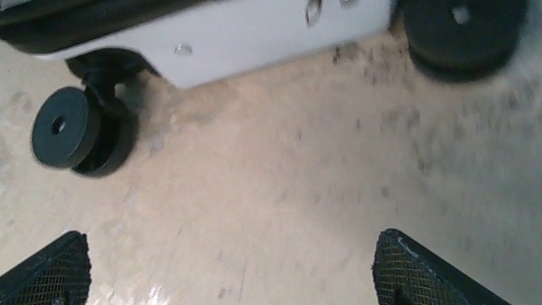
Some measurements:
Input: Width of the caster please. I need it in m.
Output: approx. 0.072 metres
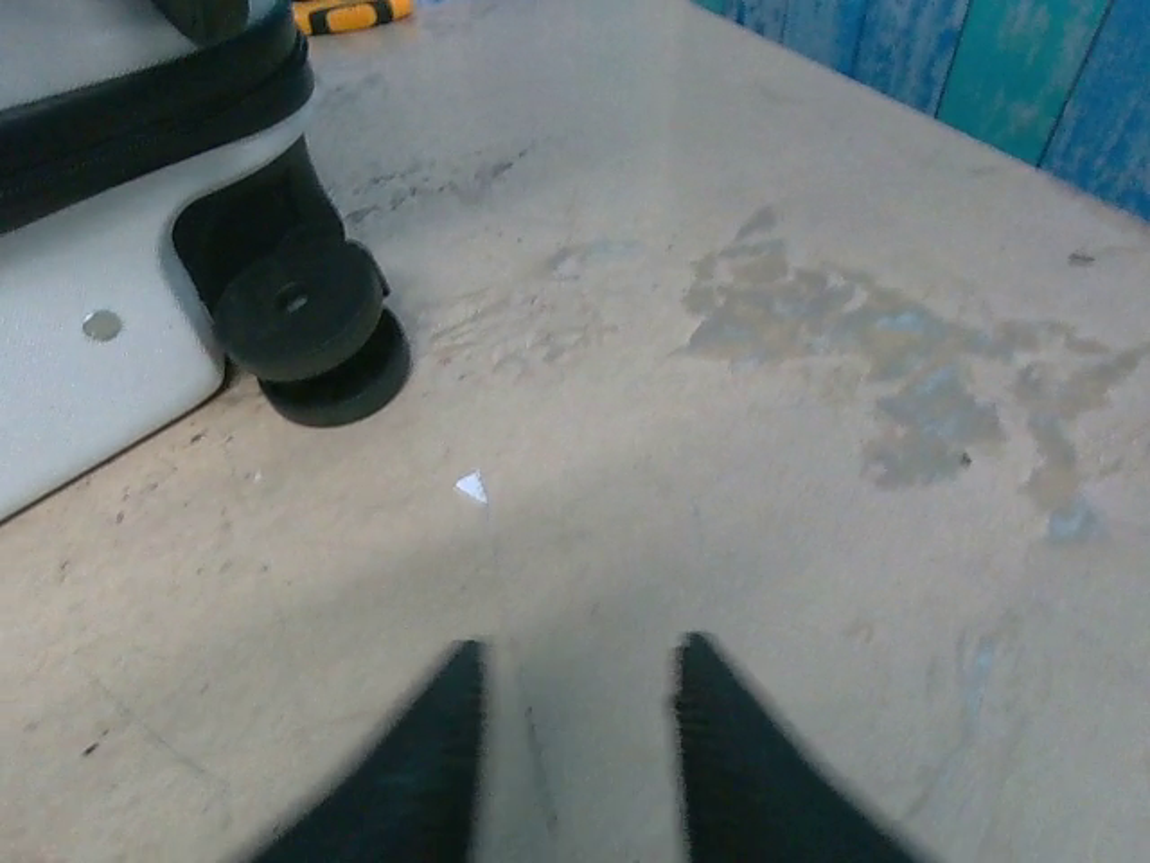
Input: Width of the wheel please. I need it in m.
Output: approx. 0.059 metres
